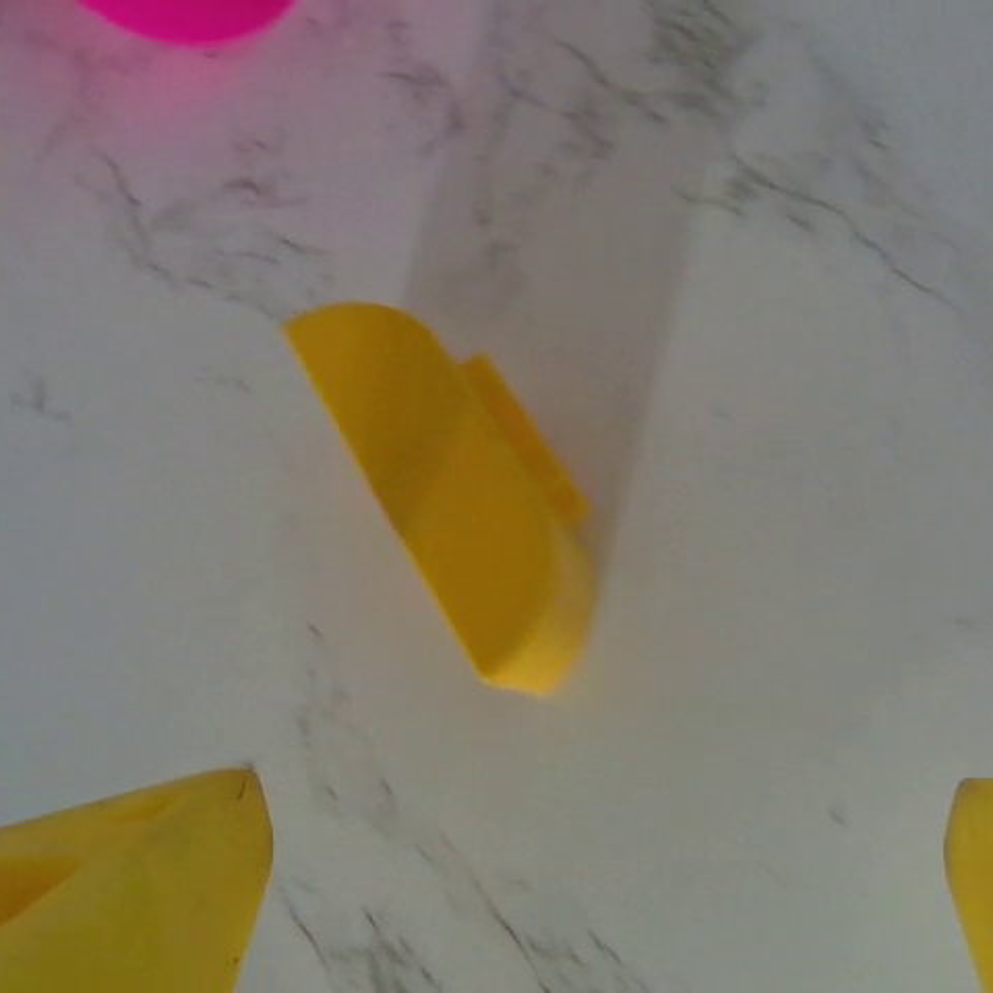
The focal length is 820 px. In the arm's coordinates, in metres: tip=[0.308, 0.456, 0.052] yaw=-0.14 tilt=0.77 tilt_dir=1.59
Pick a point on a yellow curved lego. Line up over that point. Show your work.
Yellow curved lego: pixel (483, 505)
Going straight down, the gripper lands at: (645, 807)
Error right in the image ≈ -0.018 m
Error up in the image ≈ 0.039 m
Image right, in the arm's axes = (cos(yaw), sin(yaw)) = (cos(-0.14), sin(-0.14)) = (0.990, -0.140)
Image up, in the arm's axes = (-sin(yaw), cos(yaw)) = (0.140, 0.990)
Move = error right * image right + error up * image up = -0.018 * (0.990, -0.140) + 0.039 * (0.140, 0.990) = (-0.012, 0.041) m
Target = tip + move = (0.308, 0.456) + (-0.012, 0.041) = (0.296, 0.497) m
Length of the move = sqrt((-0.012)^2 + 0.041^2) = 0.043 m
Lined up already (within 0.02 m)? 0.043 >= 0.02, so no
